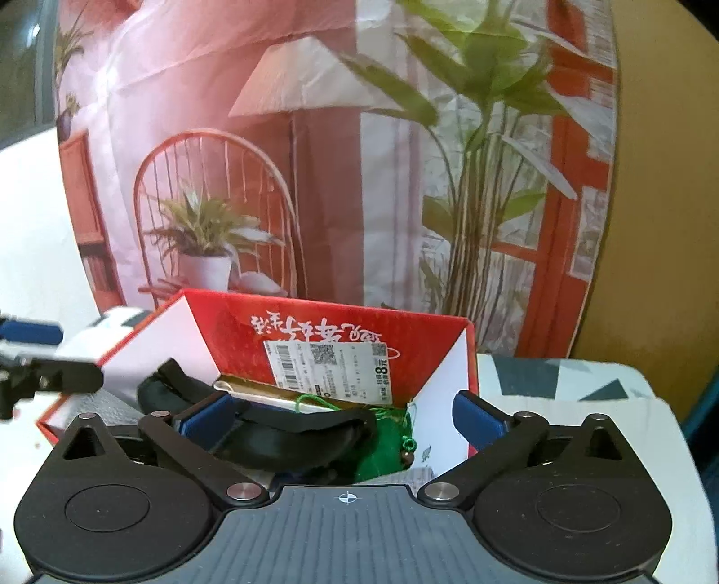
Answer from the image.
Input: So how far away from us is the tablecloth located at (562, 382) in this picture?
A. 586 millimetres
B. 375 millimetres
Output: B. 375 millimetres
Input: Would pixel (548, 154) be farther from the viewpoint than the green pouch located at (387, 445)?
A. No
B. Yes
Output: B. Yes
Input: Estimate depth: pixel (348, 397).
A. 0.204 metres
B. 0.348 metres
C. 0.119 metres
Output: B. 0.348 metres
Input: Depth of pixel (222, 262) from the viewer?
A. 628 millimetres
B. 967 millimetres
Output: A. 628 millimetres
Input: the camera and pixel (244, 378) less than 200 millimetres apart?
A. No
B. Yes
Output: A. No
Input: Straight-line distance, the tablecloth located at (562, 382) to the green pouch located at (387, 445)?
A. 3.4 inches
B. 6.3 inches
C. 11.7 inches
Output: C. 11.7 inches
